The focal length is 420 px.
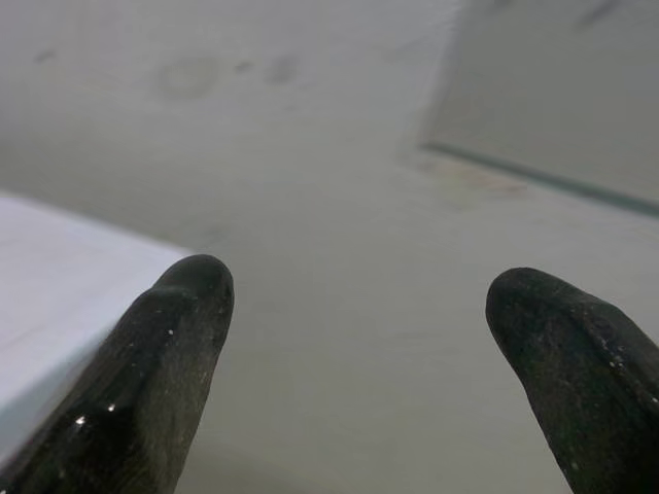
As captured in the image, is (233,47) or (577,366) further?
(233,47)

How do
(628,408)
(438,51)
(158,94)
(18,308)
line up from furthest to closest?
1. (158,94)
2. (438,51)
3. (18,308)
4. (628,408)

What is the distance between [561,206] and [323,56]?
0.825ft

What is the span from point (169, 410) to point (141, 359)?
1.1cm

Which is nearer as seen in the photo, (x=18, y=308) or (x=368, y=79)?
(x=18, y=308)

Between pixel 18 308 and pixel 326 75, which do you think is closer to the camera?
pixel 18 308

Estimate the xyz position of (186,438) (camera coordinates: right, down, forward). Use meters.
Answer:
(-0.027, 0.035, 0.076)

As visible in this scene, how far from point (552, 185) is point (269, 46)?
0.938ft

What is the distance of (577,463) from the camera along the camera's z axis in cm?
7.2

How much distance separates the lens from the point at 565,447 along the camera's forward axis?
0.07 m

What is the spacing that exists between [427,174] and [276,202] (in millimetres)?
161

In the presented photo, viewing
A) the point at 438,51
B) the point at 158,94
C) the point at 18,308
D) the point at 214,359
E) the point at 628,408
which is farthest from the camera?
the point at 158,94

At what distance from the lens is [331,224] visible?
0.44 metres

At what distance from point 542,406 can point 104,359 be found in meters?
0.08

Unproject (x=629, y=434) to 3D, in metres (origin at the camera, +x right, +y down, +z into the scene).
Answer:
(0.043, 0.027, 0.060)

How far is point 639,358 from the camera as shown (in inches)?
2.47

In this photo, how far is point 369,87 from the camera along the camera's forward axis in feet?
1.24

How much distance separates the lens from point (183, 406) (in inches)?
2.86

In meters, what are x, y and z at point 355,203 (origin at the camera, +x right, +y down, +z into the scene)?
(0.022, -0.045, 0.423)

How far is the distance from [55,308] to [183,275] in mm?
248

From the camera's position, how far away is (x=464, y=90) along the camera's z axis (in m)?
0.35

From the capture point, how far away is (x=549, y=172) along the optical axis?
1.181 ft

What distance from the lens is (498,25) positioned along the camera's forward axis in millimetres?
330
